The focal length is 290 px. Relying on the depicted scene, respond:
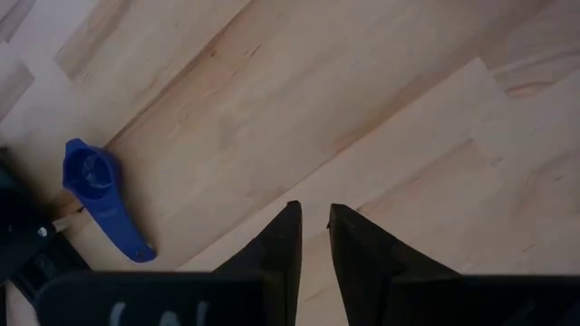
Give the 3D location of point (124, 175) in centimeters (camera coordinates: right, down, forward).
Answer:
(-16.3, 0.9, 28.4)

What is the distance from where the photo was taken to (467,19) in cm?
19.9

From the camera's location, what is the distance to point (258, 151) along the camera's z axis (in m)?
0.25

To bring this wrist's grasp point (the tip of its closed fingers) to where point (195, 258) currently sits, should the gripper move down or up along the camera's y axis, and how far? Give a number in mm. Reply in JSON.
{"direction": "down", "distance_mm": 73}

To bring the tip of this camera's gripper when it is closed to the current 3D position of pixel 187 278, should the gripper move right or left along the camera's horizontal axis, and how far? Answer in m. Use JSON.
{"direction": "left", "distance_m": 0.023}

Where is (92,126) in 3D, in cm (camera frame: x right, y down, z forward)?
(-19.1, -3.8, 27.9)

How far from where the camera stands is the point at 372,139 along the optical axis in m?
0.23

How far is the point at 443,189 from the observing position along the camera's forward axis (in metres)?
0.23

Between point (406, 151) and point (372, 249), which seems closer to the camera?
point (372, 249)

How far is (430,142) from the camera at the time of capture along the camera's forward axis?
222 millimetres

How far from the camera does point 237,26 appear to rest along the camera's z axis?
9.11 inches

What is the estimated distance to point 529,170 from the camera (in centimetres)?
21.3

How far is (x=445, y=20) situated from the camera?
0.663 feet

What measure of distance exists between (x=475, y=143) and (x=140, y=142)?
0.930 feet

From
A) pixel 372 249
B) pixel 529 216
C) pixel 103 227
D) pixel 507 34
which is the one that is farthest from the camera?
pixel 103 227

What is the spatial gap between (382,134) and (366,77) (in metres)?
0.04

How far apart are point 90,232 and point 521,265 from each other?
40.4cm

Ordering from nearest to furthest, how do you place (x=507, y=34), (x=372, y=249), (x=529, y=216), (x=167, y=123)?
(x=372, y=249)
(x=507, y=34)
(x=529, y=216)
(x=167, y=123)

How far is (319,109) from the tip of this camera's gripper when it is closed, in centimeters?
14.0

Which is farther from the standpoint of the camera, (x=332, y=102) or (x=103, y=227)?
(x=103, y=227)

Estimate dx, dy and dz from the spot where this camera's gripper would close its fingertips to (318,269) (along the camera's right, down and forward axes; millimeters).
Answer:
(14, 75, 156)

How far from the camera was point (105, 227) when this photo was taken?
0.929 ft

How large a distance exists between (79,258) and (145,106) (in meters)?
0.19

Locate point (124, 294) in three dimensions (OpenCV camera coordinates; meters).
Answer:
(-0.020, 0.015, 0.034)

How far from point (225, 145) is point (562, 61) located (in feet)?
0.83

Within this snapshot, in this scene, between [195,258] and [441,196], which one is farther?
[195,258]

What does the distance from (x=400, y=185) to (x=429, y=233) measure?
4.7cm
